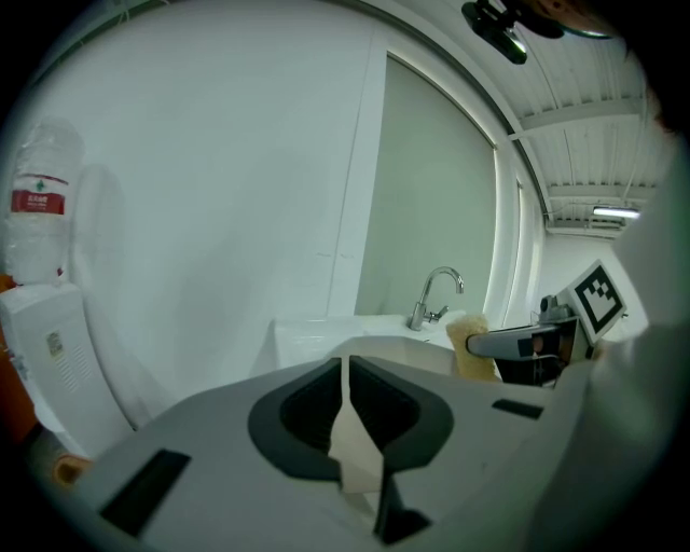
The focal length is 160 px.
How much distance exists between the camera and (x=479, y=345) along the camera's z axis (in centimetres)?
14.8

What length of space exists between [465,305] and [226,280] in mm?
1510

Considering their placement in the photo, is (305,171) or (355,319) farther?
(355,319)

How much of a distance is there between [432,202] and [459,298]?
738 mm

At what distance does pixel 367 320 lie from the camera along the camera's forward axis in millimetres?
558

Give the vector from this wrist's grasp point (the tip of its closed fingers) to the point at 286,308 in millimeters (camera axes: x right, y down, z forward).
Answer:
(-181, 45, 344)

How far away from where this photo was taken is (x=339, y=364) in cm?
10.1

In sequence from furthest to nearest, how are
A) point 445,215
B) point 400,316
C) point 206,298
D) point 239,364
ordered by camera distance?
point 445,215
point 400,316
point 239,364
point 206,298

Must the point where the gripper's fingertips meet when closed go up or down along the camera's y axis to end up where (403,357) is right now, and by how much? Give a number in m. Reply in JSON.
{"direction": "down", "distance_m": 0.129}

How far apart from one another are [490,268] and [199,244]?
2040 mm

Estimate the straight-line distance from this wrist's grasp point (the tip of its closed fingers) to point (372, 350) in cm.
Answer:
24.3

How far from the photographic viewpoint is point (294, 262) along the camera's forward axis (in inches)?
17.57

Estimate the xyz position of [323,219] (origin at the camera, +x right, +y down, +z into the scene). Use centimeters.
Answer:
(-6.3, -16.3, 45.8)

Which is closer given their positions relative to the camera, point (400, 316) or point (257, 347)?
point (257, 347)

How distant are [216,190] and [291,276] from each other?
1.041 feet

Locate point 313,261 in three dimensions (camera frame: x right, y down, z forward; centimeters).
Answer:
(-9.4, -4.0, 46.5)

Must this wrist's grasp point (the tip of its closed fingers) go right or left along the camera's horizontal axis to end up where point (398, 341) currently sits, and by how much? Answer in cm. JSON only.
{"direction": "right", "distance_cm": 11.1}

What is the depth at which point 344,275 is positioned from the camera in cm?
50.8

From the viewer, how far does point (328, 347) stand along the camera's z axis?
41.7 cm

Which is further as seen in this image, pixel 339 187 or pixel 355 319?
pixel 355 319

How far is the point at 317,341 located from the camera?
1.393 feet

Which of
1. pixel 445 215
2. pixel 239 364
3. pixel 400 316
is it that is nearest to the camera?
pixel 239 364

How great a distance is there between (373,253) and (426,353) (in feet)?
1.540

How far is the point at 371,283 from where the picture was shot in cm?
71.8

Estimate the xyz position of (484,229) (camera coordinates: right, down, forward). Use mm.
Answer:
(1223, -407, 1149)

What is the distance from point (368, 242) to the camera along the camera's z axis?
681mm

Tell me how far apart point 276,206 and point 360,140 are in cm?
36.3
